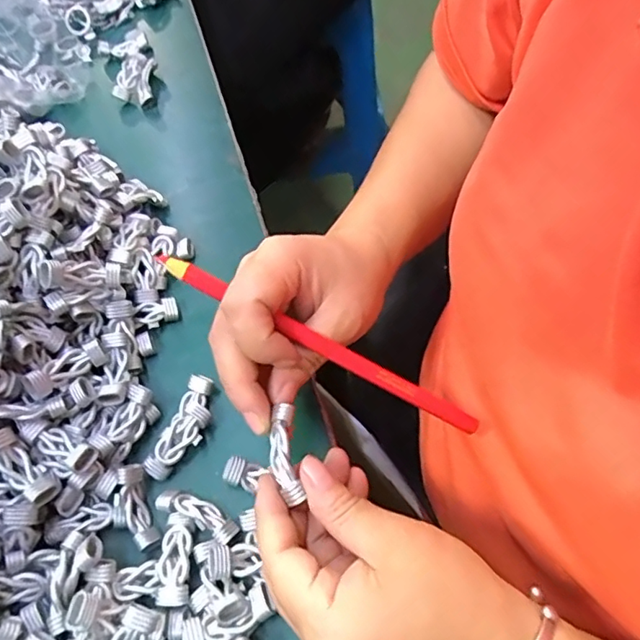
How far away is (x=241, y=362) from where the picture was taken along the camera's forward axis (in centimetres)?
24.5

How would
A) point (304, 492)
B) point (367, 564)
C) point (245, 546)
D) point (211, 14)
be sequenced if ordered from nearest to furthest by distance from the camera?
point (367, 564), point (304, 492), point (245, 546), point (211, 14)

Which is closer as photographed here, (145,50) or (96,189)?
(96,189)

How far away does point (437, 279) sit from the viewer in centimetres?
40.2

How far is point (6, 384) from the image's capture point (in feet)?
0.939

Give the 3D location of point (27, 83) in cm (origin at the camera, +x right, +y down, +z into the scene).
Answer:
(-23.8, -19.3, 44.3)

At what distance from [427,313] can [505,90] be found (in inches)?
6.46

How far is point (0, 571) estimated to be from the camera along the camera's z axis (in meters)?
0.252

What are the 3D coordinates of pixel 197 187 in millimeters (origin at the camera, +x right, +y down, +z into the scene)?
(-92, -98, 404)

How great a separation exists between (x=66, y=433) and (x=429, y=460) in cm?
20.7

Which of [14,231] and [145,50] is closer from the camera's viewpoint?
[14,231]

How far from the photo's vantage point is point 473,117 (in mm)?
326

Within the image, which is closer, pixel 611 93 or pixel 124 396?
pixel 611 93

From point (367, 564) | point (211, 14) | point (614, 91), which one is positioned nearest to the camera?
point (614, 91)

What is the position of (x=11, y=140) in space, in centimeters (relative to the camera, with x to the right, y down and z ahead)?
(-17.2, -10.0, 30.2)

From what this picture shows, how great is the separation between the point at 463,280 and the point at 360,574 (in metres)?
0.143

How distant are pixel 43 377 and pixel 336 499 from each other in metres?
0.179

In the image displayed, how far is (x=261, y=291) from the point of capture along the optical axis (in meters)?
0.233

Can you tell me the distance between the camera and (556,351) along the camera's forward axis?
0.215 meters

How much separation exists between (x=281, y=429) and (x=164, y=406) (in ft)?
0.345

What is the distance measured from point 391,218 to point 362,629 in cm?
20.7

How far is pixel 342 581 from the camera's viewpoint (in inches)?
7.99

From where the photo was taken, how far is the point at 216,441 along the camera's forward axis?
1.010 feet
